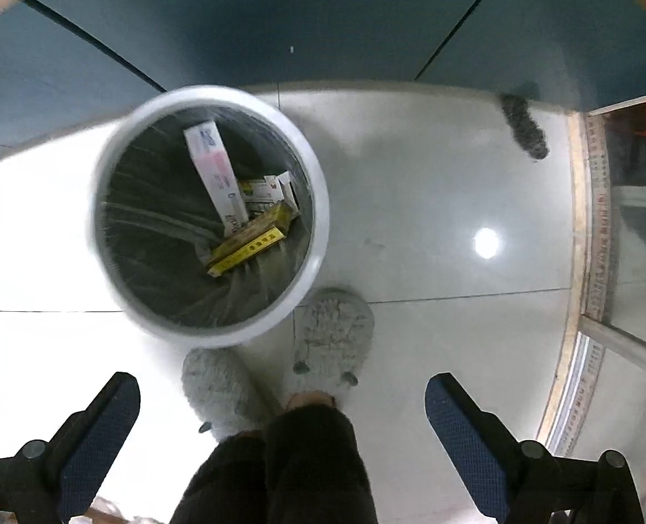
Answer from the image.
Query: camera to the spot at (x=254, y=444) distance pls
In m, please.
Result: 0.502 metres
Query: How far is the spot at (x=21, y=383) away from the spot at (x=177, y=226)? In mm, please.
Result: 661 millimetres
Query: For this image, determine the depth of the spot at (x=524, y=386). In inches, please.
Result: 25.2 inches
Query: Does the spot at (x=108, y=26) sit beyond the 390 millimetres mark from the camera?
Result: no
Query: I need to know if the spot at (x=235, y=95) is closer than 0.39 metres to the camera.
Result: yes
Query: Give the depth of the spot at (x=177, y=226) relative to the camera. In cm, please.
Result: 43.1 centimetres
